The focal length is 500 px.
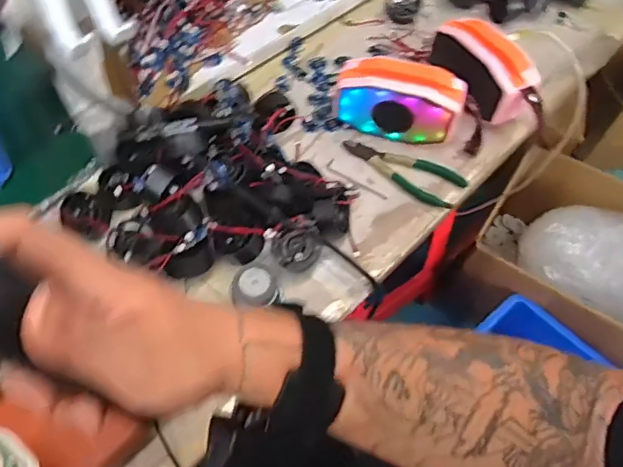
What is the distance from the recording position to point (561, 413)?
299 mm

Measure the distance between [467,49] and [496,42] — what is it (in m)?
0.03

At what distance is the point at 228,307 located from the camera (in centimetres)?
27.1

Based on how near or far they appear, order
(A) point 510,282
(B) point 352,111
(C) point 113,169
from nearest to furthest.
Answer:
(C) point 113,169, (B) point 352,111, (A) point 510,282

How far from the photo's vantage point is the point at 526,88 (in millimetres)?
609

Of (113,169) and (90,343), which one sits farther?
(113,169)

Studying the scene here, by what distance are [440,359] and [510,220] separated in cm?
122.0

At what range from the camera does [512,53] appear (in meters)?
0.61

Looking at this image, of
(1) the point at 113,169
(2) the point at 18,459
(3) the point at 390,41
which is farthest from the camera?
(3) the point at 390,41

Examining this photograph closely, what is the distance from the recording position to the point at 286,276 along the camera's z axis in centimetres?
53.3

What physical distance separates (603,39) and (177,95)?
1.995 feet

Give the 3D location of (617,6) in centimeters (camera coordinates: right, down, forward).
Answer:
(45.8, -34.7, 79.5)

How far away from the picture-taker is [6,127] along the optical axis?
0.73m

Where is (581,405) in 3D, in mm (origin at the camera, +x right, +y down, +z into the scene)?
(148, 95, 303)

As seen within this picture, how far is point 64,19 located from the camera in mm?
380

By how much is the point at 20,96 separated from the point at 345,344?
2.263 ft

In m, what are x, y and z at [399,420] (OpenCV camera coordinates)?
(0.047, 0.103, 0.291)

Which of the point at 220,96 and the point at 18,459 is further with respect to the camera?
the point at 220,96

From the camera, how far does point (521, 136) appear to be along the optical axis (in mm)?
648

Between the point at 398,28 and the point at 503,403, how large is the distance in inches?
24.86

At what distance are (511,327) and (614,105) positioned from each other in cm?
77.9

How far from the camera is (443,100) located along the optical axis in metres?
0.58
